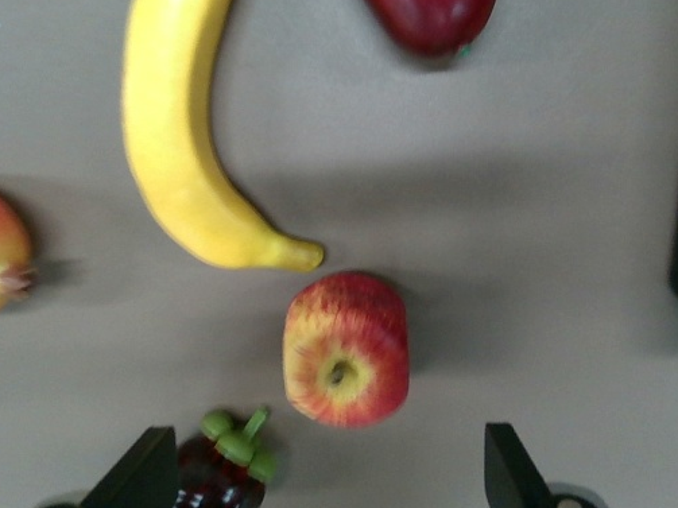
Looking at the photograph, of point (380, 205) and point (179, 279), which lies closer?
point (380, 205)

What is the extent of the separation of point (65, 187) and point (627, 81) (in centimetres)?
30.2

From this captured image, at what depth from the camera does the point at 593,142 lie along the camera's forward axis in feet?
0.856

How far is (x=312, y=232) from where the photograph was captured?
0.290m

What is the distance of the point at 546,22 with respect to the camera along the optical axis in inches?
9.62

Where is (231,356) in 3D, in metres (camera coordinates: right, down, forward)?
(-0.065, 0.062, 0.321)

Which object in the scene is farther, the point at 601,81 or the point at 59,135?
the point at 59,135

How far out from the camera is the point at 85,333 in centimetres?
32.4

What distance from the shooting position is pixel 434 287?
295mm

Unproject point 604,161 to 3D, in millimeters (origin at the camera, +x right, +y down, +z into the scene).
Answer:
(139, -49, 264)

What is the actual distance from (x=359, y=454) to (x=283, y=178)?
18.4cm

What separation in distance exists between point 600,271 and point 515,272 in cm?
4.7

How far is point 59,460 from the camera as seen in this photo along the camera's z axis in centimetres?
35.9

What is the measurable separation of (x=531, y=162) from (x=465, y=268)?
68 mm

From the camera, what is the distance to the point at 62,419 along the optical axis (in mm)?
348

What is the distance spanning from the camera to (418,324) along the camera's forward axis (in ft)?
0.995

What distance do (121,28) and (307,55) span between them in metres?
0.094

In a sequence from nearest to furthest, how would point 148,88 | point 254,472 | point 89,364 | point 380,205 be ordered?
point 148,88 < point 380,205 < point 254,472 < point 89,364

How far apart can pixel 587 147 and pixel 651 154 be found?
34 millimetres

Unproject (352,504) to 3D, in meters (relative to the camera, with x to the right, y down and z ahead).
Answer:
(0.009, 0.167, 0.352)

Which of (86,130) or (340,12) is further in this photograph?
(86,130)

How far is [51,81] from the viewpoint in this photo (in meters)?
0.275

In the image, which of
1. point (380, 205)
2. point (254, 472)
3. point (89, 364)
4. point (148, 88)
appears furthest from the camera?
point (89, 364)
